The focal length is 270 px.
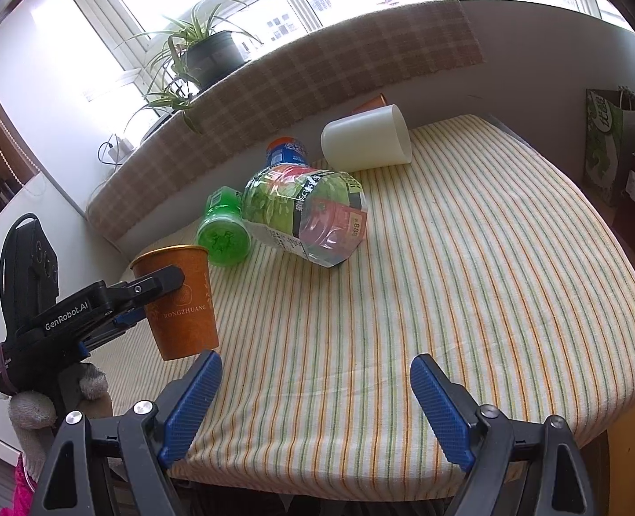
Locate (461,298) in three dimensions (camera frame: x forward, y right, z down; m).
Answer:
(0.163, 0.098, 0.026)

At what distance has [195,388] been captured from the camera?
3.15 inches

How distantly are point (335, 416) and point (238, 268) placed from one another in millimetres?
208

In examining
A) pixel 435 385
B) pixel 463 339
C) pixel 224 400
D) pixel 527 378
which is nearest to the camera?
pixel 435 385

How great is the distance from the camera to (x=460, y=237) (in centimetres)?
19.5

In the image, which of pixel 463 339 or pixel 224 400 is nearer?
pixel 463 339

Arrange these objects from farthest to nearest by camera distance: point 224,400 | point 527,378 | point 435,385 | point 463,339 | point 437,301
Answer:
point 224,400 → point 437,301 → point 463,339 → point 527,378 → point 435,385

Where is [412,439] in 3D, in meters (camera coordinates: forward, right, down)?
(0.118, 0.053, 0.099)

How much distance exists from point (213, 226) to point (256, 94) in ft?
0.804

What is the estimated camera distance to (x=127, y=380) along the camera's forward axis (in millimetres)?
266

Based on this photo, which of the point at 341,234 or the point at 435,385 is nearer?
the point at 435,385

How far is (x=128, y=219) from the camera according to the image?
0.542 metres

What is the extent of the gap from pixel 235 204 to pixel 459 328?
0.284m

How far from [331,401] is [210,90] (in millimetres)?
457

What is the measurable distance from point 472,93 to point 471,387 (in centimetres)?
44.5

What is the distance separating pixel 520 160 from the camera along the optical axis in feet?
0.674

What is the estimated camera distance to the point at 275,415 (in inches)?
6.48

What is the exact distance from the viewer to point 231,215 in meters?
0.286

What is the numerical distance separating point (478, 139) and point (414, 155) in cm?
8.7

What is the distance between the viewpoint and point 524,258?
0.501 ft

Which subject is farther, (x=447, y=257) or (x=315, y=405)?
(x=447, y=257)

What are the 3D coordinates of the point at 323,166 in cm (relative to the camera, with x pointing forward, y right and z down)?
(38.1, 0.9, -13.5)

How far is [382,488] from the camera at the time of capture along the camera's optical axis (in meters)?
0.111
